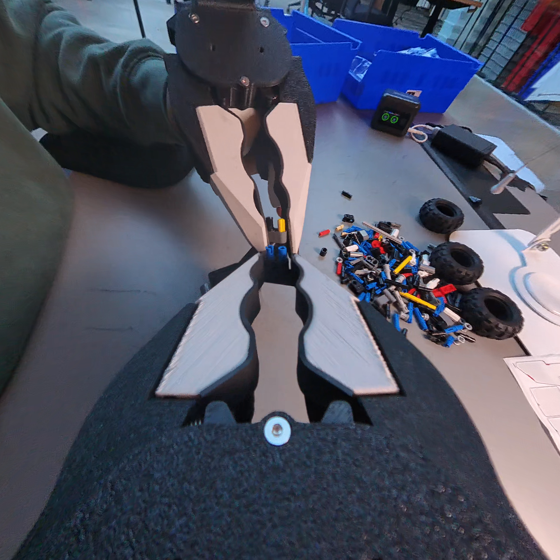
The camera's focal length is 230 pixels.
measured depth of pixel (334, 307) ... 9.3 cm.
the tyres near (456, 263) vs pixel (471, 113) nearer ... The tyres near (456, 263).
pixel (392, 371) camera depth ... 6.9 cm.
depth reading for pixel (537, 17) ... 313.6 cm.
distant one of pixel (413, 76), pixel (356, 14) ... Pixel (356, 14).
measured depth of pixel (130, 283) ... 22.3 cm.
